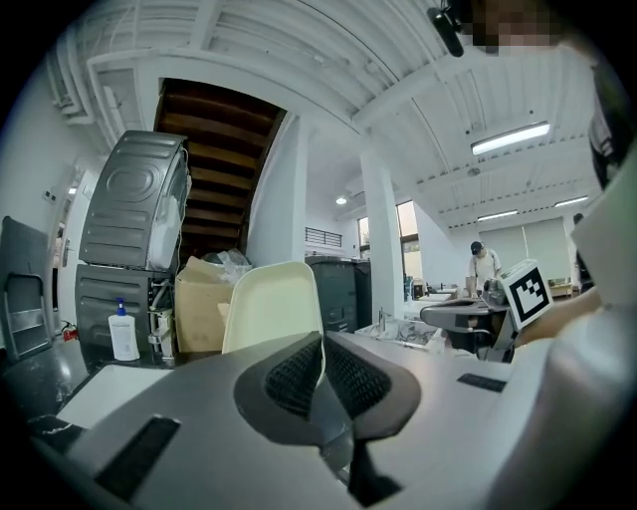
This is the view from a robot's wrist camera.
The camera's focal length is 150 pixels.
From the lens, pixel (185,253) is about 186 cm away.
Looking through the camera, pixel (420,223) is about 500 cm away.
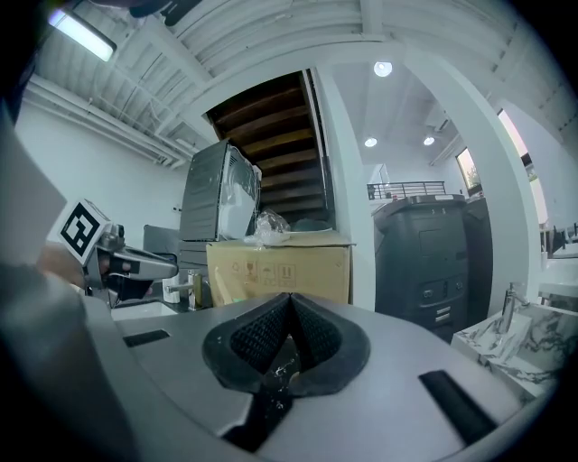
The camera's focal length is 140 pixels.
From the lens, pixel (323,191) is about 197 cm away.
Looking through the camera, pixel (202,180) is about 97 cm away.
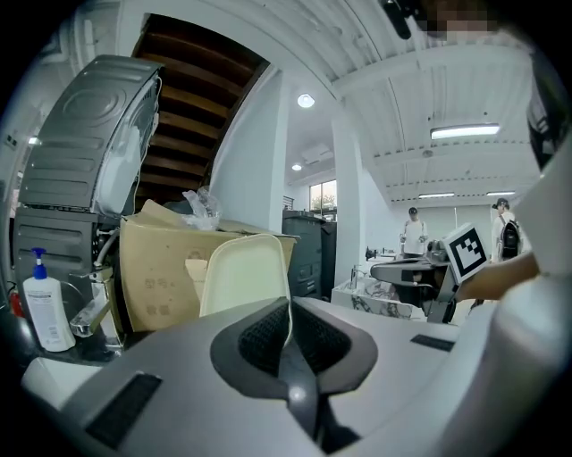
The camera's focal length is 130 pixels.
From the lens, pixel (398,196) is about 408 cm away.
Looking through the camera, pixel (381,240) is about 480 cm away.
